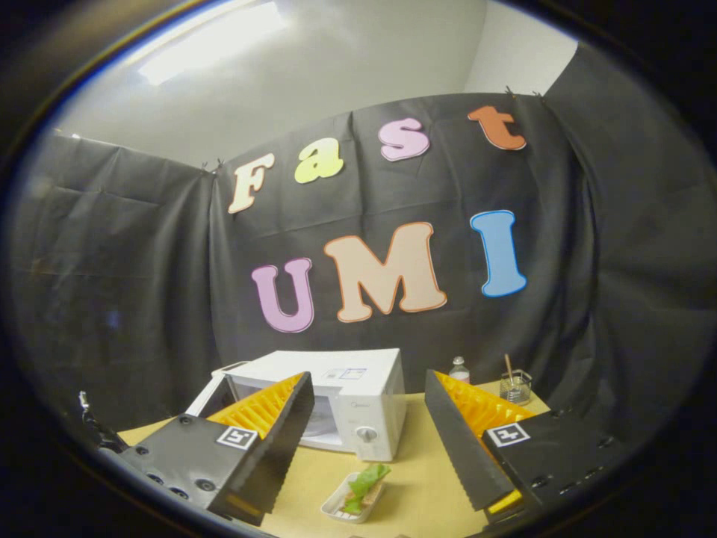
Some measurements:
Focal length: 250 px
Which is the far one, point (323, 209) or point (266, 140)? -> Point (266, 140) is the farther one.
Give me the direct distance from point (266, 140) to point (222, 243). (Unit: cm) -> Straight line: 64.8 centimetres.
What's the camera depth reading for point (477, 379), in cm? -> Close to 64.5 centimetres.
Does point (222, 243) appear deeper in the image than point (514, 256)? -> yes
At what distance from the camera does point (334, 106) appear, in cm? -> 91.9 centimetres from the camera.
